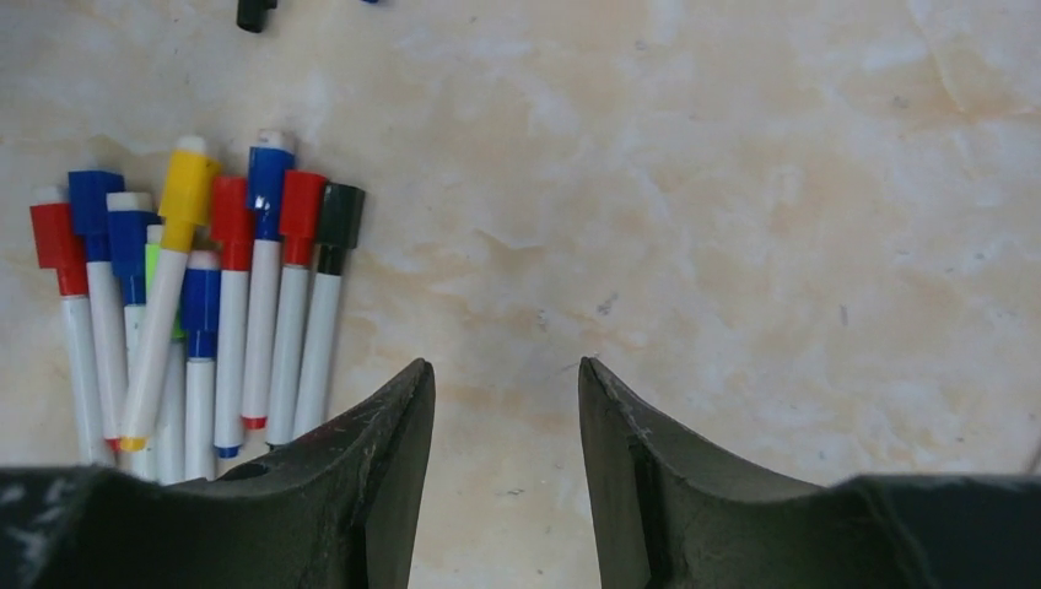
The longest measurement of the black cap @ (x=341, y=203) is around 33 mm.
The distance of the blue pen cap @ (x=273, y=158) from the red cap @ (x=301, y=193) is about 15 mm.
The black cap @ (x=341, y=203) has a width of 14 mm.
